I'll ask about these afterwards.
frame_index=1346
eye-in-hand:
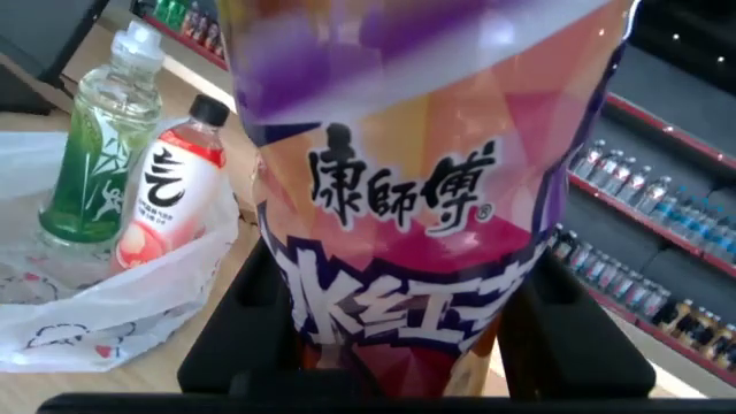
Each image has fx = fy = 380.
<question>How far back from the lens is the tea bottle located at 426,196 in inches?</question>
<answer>approx. 2.3 inches</answer>
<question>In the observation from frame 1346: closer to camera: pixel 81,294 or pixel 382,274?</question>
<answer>pixel 382,274</answer>
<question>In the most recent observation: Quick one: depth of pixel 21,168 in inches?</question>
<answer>approx. 14.3 inches</answer>
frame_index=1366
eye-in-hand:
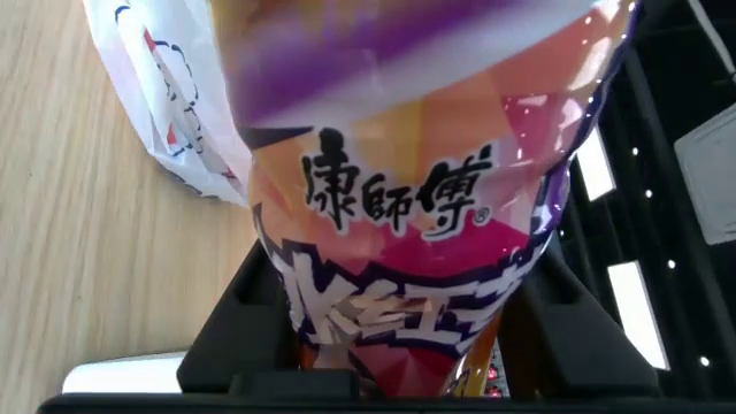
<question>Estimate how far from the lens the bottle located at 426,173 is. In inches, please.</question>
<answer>approx. 2.1 inches</answer>
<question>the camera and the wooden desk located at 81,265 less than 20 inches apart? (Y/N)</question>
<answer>Y</answer>
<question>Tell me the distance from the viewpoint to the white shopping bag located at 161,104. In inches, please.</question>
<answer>approx. 7.6 inches</answer>
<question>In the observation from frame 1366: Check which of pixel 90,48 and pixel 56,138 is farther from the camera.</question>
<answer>pixel 90,48</answer>
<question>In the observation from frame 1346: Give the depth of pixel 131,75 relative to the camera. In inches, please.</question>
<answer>approx. 12.9 inches</answer>
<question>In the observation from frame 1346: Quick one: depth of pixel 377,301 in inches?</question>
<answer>approx. 2.7 inches</answer>
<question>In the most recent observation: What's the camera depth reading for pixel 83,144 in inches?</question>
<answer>approx. 6.5 inches</answer>
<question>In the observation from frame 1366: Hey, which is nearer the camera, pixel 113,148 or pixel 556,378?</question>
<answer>pixel 556,378</answer>
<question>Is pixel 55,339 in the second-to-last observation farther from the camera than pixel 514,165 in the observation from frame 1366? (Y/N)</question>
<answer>Y</answer>
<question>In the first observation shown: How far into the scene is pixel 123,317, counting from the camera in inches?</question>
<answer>approx. 11.8 inches</answer>
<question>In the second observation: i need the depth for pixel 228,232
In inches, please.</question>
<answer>approx. 11.4 inches</answer>
